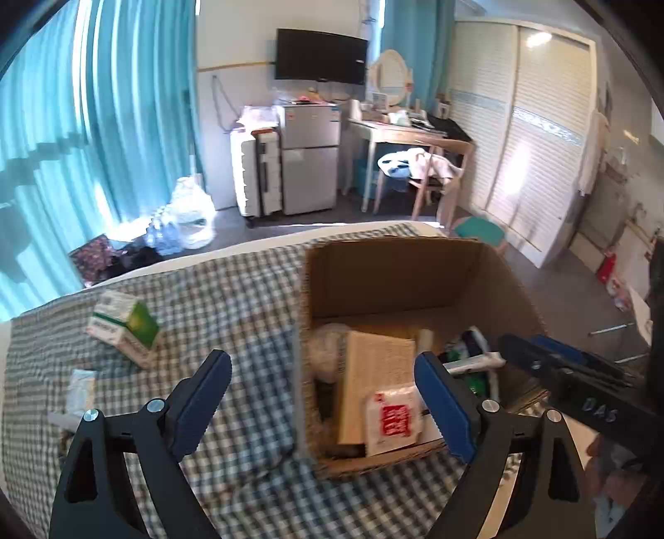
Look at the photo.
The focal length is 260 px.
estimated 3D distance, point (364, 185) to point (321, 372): 192 centimetres
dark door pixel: not found
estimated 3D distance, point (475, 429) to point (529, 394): 27 centimetres
